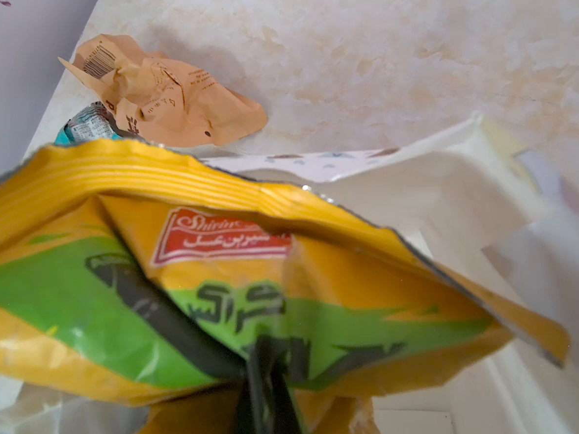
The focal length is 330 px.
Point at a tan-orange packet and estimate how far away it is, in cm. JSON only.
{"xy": [162, 98], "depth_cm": 33.5}
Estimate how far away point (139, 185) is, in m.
0.077
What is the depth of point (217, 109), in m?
0.382
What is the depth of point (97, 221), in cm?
7.8
